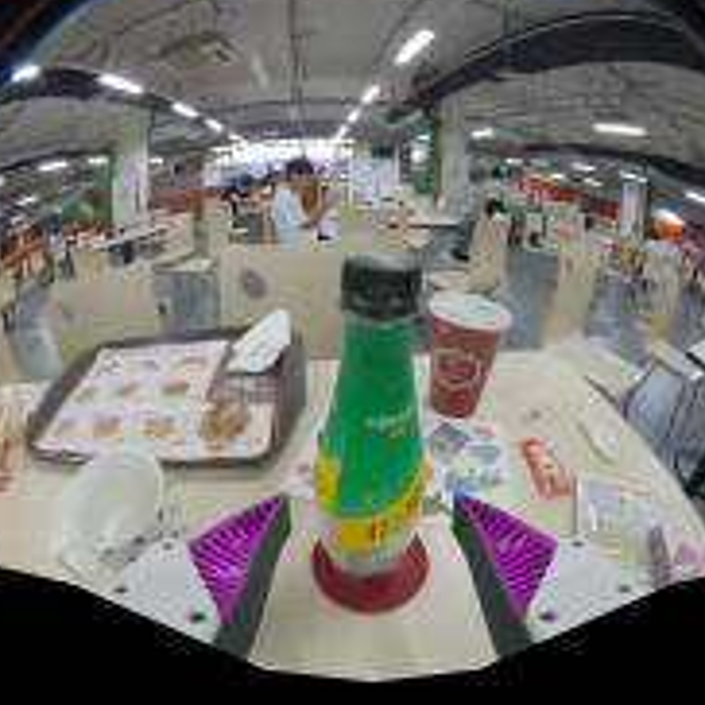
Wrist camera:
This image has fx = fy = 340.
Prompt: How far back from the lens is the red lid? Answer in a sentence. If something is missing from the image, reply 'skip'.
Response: skip

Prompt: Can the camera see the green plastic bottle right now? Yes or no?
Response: yes

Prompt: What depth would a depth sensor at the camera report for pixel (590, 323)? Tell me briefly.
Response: 104.5 in or so.

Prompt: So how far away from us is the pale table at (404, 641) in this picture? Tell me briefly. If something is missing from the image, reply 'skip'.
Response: Roughly 6.3 in from the viewpoint.

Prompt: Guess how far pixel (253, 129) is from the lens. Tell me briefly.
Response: Around 239.6 in.

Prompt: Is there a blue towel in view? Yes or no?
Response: no

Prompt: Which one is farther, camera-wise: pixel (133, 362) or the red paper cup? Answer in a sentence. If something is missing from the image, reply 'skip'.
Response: The farther one is pixel (133, 362).

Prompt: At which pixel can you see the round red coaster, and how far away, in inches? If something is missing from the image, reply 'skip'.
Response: (369, 575), 7.1 in

